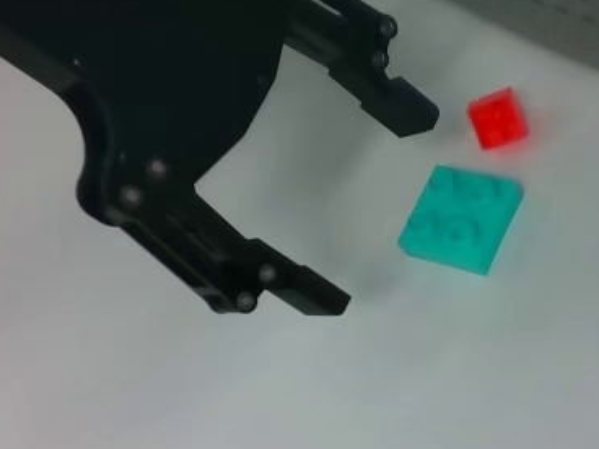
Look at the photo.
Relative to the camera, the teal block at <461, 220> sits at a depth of 31.2 cm.
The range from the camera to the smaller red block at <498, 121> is 32.4 cm.
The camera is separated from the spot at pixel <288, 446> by 31.7 cm.
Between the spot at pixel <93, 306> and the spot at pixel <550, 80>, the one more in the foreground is the spot at pixel <550, 80>.
